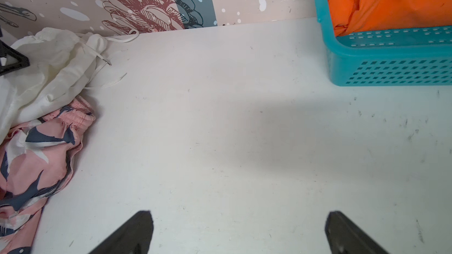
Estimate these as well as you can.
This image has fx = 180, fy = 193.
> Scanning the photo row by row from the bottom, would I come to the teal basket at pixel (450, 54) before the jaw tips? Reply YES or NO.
NO
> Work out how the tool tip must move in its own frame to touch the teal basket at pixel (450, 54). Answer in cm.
23.3 cm right, 5.5 cm up, 14.7 cm forward
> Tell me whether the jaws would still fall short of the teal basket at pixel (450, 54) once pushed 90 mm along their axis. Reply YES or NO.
YES
